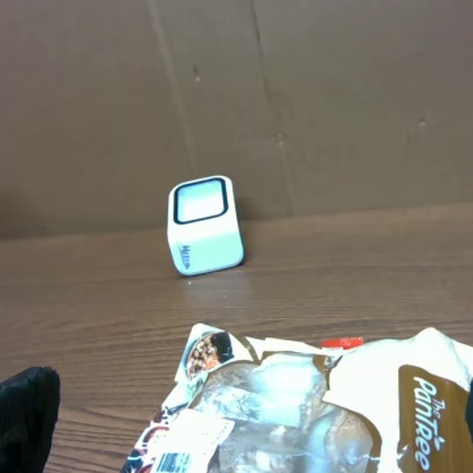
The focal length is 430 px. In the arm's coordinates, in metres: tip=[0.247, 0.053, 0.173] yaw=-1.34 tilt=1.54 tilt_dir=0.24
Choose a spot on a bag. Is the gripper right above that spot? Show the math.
Bag: pixel (323, 407)
Where the gripper would land: below the image
Error right in the image: about 0.008 m
Error up in the image: about 0.115 m
Image right, in the arm's axes = (cos(yaw), sin(yaw)) = (cos(-1.34), sin(-1.34)) = (0.229, -0.973)
Image up, in the arm's axes = (-sin(yaw), cos(yaw)) = (0.973, 0.229)
Move = error right * image right + error up * image up = 0.008 * (0.229, -0.973) + 0.115 * (0.973, 0.229) = (0.114, 0.019) m
New position = tip + move = (0.247, 0.053) + (0.114, 0.019) = (0.361, 0.072) m
Length of the move = sqrt(0.114^2 + 0.019^2) = 0.116 m
Lined up (within 0.02 m)? 0.116 >= 0.02, so no
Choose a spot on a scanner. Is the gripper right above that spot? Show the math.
Scanner: pixel (204, 225)
Where the gripper would land: below the image
Error right in the image: about -0.106 m
Error up in the image: about 0.408 m
Image right, in the arm's axes = (cos(yaw), sin(yaw)) = (cos(-1.34), sin(-1.34)) = (0.229, -0.973)
Image up, in the arm's axes = (-sin(yaw), cos(yaw)) = (0.973, 0.229)
Move = error right * image right + error up * image up = -0.106 * (0.229, -0.973) + 0.408 * (0.973, 0.229) = (0.373, 0.197) m
New position = tip + move = (0.247, 0.053) + (0.373, 0.197) = (0.620, 0.250) m
Length of the move = sqrt(0.373^2 + 0.197^2) = 0.422 m
Lined up (within 0.02 m)? 0.422 >= 0.02, so no
